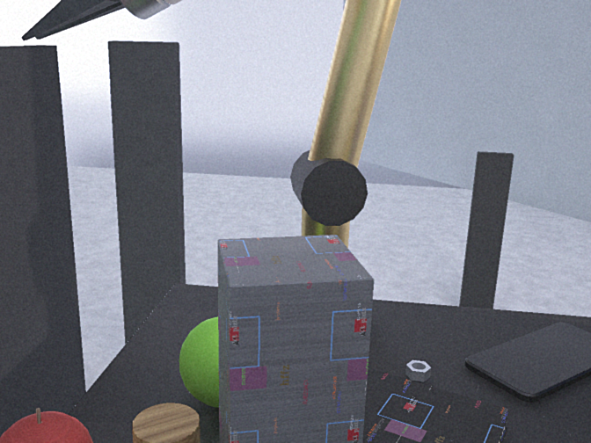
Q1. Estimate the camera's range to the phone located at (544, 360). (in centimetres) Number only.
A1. 59

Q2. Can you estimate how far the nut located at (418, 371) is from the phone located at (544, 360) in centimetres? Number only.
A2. 13

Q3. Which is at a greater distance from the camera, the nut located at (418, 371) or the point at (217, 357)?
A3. nut located at (418, 371)

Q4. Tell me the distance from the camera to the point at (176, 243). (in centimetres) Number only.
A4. 204

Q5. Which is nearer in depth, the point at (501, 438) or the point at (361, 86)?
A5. point at (501, 438)

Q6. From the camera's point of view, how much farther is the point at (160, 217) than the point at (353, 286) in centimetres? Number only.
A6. 171

